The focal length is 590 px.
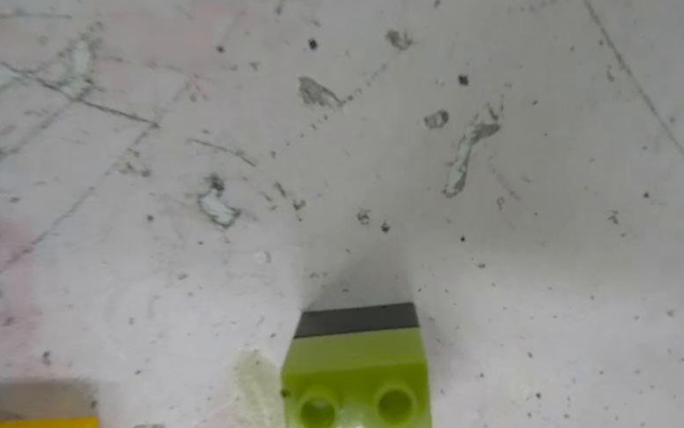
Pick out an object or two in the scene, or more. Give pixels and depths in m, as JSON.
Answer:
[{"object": "mat", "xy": [658, 103], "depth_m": 0.150}]

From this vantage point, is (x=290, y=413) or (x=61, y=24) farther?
(x=61, y=24)

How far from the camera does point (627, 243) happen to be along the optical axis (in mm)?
155

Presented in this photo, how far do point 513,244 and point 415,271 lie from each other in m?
0.028

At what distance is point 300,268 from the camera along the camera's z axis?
0.528ft

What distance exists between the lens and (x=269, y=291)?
162 mm

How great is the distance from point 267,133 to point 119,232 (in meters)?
0.046

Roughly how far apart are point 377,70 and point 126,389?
0.349ft

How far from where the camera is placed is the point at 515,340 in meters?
0.161

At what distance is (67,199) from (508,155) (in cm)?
11.6

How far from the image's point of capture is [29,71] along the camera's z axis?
15.8cm

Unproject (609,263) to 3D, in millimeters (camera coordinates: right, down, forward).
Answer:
(74, 13, 156)

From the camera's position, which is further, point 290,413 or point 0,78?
point 0,78

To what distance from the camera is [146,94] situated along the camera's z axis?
15.7cm

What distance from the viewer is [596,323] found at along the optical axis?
0.521 ft

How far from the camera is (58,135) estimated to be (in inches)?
6.28

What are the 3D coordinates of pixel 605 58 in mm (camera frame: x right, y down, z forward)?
(69, -37, 150)
